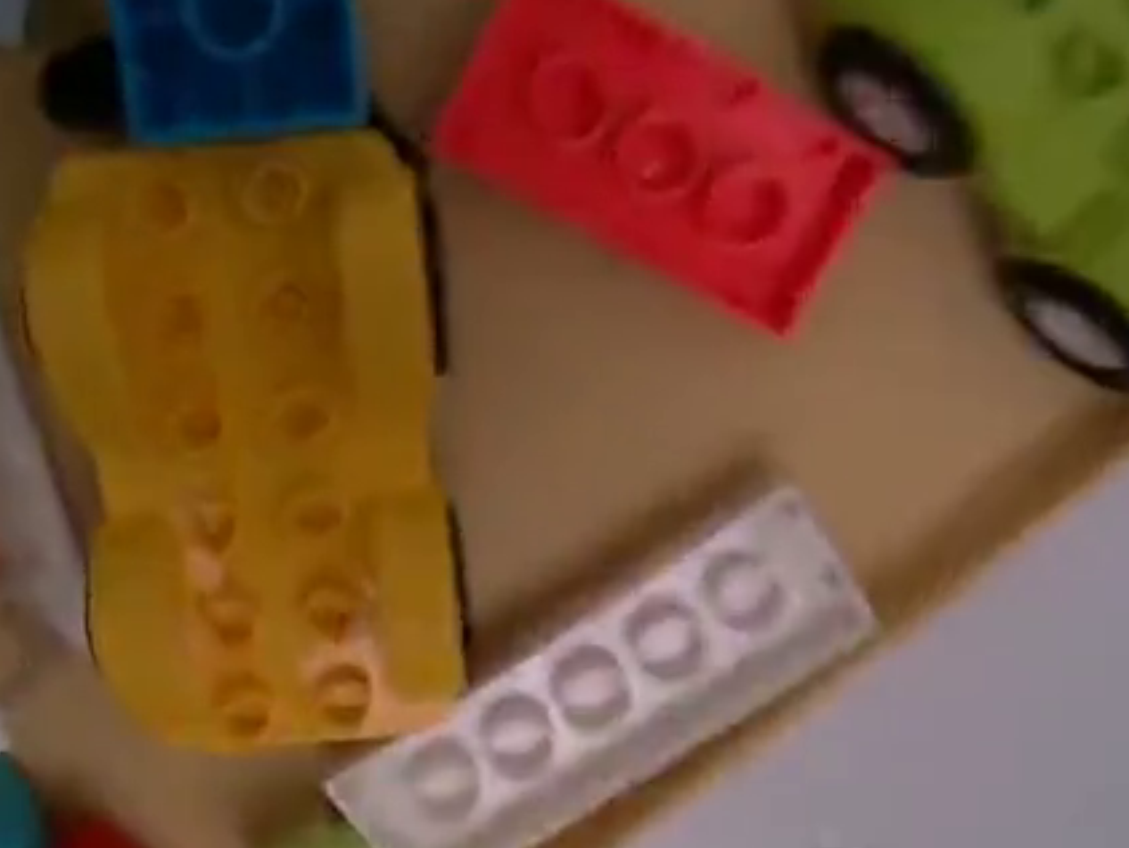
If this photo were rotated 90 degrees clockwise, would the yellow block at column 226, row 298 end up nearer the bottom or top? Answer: top
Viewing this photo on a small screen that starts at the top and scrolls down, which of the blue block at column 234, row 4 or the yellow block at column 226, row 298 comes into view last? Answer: the yellow block
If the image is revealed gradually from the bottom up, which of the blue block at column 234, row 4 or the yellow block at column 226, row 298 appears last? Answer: the blue block
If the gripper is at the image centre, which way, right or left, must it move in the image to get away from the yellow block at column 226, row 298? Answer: right
